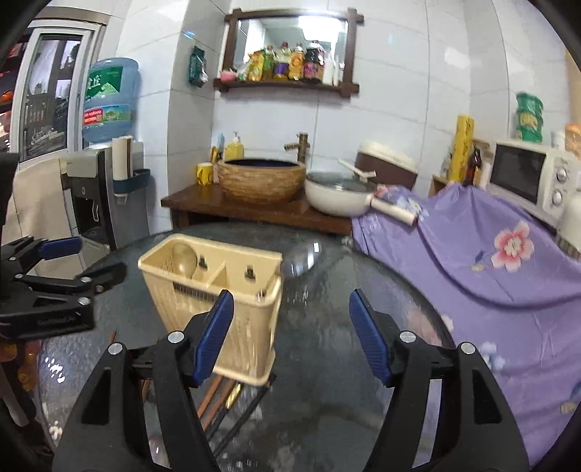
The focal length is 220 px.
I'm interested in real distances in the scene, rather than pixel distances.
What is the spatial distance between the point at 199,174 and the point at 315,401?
1.101 metres

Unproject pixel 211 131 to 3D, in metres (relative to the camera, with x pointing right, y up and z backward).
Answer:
(-0.456, 0.590, -1.138)

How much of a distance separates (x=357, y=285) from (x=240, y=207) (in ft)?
1.779

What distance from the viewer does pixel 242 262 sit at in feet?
0.773

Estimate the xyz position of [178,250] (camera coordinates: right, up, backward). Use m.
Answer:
(-0.132, -0.019, -0.241)

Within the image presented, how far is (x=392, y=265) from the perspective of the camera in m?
0.667

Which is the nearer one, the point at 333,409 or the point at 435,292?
the point at 333,409

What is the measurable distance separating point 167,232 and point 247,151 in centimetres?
75.6

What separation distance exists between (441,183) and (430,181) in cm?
9.2

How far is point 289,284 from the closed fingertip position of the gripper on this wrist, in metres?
0.314

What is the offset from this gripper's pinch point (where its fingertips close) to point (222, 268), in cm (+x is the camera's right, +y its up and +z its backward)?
(-7.7, -0.1, -10.9)

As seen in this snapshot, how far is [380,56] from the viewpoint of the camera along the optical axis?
2.733ft

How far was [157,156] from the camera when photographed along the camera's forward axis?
837 mm

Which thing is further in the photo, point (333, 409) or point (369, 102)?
point (369, 102)

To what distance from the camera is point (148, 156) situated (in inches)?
33.15

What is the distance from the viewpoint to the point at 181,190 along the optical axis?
3.246ft

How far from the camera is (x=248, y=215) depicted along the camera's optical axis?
2.627ft

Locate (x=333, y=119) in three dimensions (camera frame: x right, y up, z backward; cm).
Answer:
(22.5, 59.4, -103.3)

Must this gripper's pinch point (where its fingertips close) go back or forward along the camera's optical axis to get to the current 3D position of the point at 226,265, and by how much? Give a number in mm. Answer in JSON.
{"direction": "forward", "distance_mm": 111}

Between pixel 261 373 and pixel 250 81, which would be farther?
pixel 250 81

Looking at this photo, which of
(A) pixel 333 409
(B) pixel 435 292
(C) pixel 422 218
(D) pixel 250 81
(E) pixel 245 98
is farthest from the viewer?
(E) pixel 245 98

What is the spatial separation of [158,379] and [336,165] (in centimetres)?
119.1

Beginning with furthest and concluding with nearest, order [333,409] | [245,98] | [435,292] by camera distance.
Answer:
1. [245,98]
2. [435,292]
3. [333,409]

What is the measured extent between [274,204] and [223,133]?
0.624 m

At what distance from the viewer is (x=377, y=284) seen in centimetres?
45.3

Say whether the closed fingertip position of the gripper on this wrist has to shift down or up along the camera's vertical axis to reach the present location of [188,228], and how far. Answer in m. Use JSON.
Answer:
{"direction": "up", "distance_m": 0.055}

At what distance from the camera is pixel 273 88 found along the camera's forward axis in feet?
3.308
